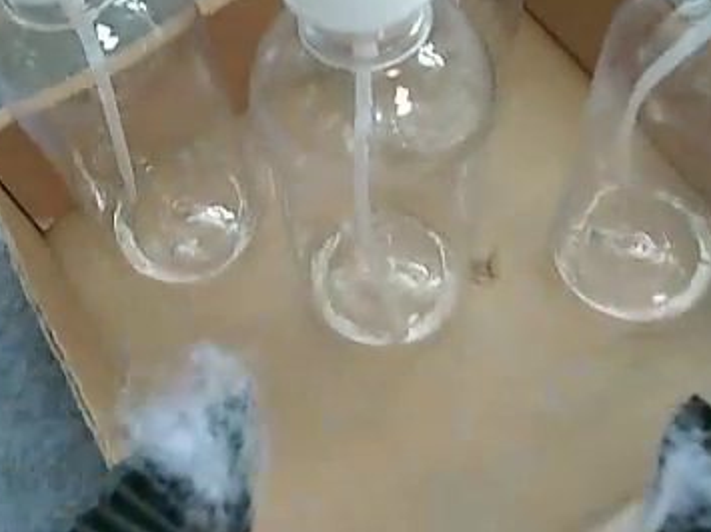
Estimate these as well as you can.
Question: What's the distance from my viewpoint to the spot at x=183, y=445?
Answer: ~0.108 metres

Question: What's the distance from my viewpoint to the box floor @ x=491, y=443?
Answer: ~0.210 metres

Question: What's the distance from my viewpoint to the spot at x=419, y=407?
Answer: ~0.215 metres

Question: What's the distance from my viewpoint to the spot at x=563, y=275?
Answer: ~0.222 metres

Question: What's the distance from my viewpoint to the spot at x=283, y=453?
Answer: ~0.213 metres

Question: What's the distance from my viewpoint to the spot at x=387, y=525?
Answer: ~0.204 metres

